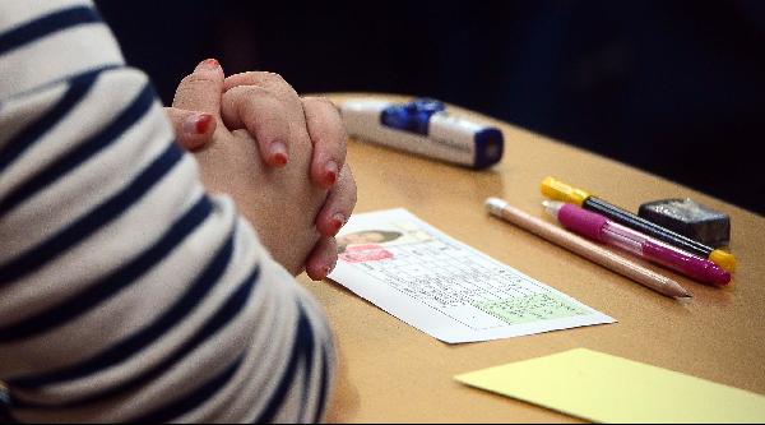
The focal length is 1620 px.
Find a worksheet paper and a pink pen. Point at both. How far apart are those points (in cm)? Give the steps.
Worksheet paper: pixel (446, 282), depth ≈ 92.6 cm
Pink pen: pixel (636, 243), depth ≈ 98.6 cm
Gap across the image ≈ 12.0 cm
Depth gap = 98.6 − 92.6 = 6.0 cm
Total distance = √(gap across the image² + depth gap²) = √(12.0² + 6.0²) = 13.4 cm
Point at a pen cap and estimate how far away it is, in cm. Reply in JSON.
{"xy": [562, 192], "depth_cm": 107.2}
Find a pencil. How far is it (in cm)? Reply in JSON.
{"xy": [585, 249], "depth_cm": 97.9}
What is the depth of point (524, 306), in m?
0.893
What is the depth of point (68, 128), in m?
0.689
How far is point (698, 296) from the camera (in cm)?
93.1
